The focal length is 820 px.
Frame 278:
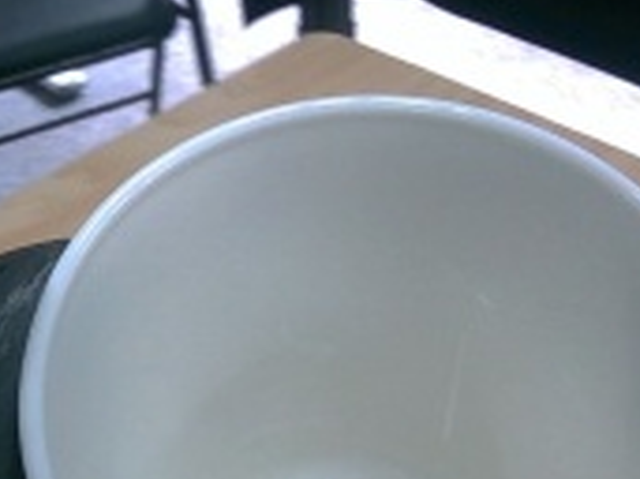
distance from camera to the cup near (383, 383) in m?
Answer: 0.120
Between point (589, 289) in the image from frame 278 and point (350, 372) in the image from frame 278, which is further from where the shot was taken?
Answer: point (350, 372) in the image from frame 278
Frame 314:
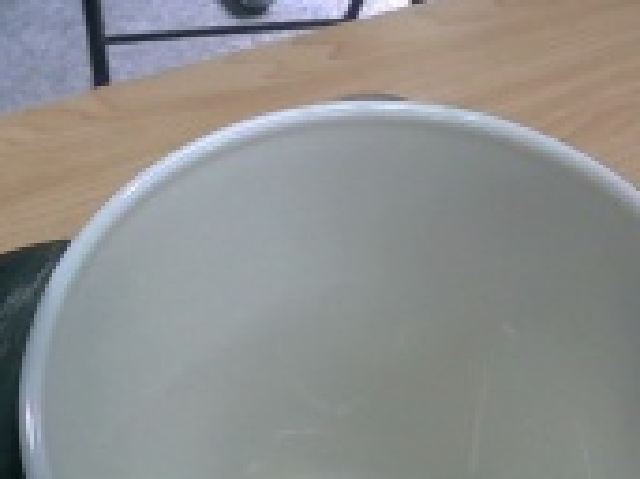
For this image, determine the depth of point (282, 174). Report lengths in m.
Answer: 0.097
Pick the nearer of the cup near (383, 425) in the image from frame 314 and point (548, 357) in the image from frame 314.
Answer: point (548, 357) in the image from frame 314
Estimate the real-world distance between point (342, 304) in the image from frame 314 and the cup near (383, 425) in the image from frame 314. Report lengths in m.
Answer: 0.023
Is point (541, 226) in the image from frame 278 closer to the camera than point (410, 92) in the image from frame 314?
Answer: yes
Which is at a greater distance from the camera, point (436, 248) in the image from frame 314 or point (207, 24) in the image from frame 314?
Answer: point (207, 24) in the image from frame 314
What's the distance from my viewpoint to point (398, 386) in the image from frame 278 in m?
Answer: 0.120
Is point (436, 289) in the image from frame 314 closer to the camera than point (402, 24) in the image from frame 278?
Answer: yes
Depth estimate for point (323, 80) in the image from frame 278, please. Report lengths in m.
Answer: 0.564
